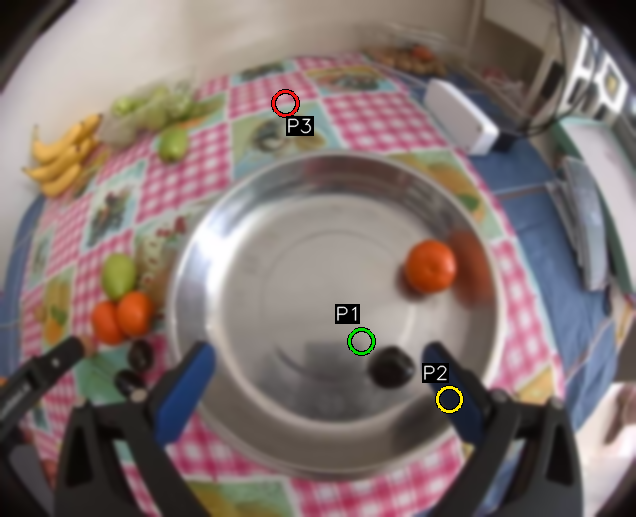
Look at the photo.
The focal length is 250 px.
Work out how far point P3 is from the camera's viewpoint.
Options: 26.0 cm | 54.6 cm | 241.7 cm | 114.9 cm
26.0 cm
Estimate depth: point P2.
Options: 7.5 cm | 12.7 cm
7.5 cm
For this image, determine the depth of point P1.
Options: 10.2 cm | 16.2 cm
16.2 cm
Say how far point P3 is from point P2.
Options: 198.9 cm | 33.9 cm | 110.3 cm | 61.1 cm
33.9 cm
